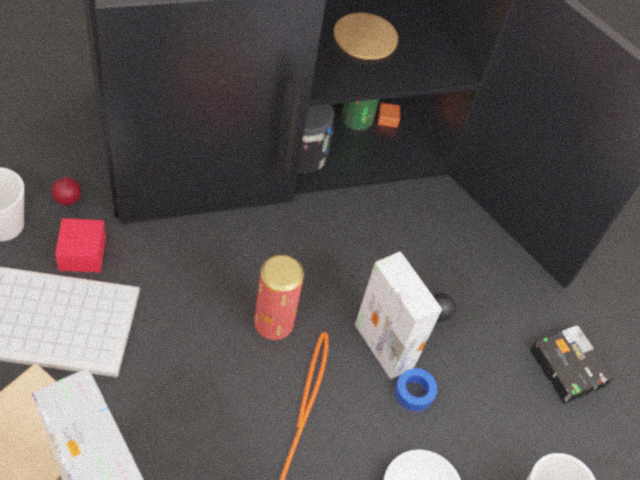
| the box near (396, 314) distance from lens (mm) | 1036 |
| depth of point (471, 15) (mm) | 1174 |
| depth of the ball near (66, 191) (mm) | 1189 |
